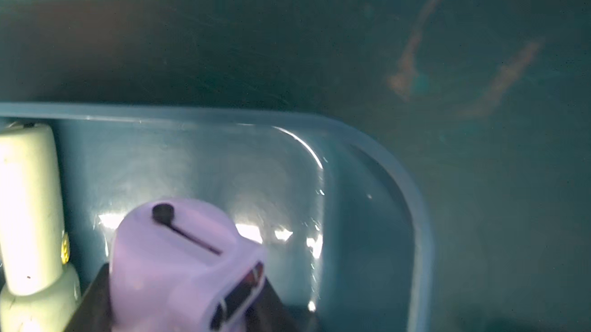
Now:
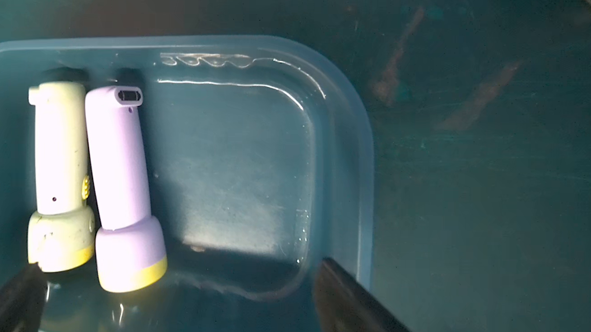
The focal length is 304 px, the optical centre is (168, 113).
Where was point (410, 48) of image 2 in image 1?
[427, 32]
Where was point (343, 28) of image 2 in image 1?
[352, 14]
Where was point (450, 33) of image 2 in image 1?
[471, 11]
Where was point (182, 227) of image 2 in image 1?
hidden
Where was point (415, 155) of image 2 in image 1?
[434, 151]
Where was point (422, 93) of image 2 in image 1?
[441, 82]
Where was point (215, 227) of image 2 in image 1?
hidden
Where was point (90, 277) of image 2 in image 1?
out of view
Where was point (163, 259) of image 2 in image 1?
hidden
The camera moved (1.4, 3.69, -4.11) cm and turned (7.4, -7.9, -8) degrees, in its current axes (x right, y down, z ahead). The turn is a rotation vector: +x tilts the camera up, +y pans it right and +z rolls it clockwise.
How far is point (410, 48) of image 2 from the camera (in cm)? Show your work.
Match in image 1: (427, 32)
Lens distortion: small
Without the rotation = (427, 32) rotated by (-7.4, 7.9, 8) degrees = (511, 108)
Disparity in x = 511 − 410 = 101 px
Pixels from centre = 511 − 168 = 343 px
Depth = (focal length × move right − pixels from centre × move ahead) / disparity = (304 × 1.4 − 343 × (-4.11)) / 101 = (425.6 − (-1409.73)) / 101 = 1835.33 / 101 = 18.2 cm
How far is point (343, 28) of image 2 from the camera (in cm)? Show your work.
Match in image 1: (352, 14)
Lens distortion: small, but non-square pixels can throw off triangulation
Estimated depth ≈ 19.2 cm
